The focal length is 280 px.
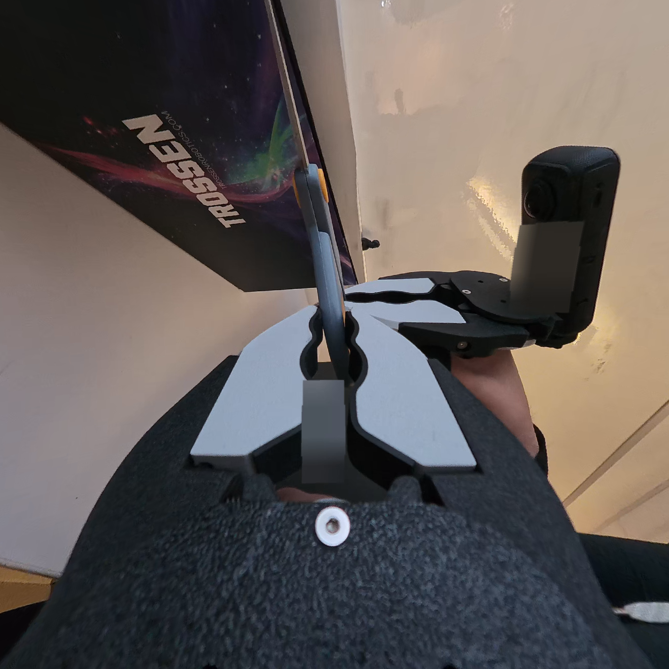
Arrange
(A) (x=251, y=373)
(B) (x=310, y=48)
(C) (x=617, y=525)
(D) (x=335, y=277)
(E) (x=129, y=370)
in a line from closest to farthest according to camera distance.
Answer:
(A) (x=251, y=373) < (D) (x=335, y=277) < (B) (x=310, y=48) < (E) (x=129, y=370) < (C) (x=617, y=525)

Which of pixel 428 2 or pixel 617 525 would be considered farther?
pixel 617 525

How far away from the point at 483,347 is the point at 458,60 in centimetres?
67.4

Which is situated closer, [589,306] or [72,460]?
[589,306]

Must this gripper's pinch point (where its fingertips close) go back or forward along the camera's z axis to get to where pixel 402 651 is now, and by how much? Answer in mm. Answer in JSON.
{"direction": "back", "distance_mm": 106}

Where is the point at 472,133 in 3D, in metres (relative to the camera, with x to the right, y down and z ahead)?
(0.300, -0.438, 0.611)

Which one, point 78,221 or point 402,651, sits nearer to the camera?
point 402,651

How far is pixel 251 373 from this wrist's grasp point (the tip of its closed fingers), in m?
0.066

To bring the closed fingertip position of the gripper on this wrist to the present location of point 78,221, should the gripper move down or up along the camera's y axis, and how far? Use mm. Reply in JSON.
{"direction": "up", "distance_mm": 87}

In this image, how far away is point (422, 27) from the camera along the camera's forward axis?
515 millimetres

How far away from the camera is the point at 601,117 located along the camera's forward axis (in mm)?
574

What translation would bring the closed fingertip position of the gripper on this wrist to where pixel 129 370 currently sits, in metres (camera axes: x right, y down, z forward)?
(-0.208, 0.048, 0.143)

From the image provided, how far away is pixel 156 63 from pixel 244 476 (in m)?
0.223

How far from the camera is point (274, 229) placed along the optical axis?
0.320m

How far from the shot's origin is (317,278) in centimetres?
13.8

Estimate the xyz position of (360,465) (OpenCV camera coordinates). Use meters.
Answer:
(0.007, 0.034, 0.074)

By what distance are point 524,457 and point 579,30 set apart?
81.4 centimetres

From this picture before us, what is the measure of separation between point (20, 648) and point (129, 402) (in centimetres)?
29.6

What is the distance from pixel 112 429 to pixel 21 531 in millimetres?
84

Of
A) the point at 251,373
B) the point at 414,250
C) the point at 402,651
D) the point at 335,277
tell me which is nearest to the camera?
the point at 402,651

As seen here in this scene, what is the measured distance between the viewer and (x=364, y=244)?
0.768 meters

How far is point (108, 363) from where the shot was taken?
26.4 centimetres

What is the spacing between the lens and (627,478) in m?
1.561

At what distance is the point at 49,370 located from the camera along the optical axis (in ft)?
0.715

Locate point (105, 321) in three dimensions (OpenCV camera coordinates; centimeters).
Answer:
(-21.5, -1.3, 26.3)

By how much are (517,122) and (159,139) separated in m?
0.711

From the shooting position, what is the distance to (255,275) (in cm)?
44.3
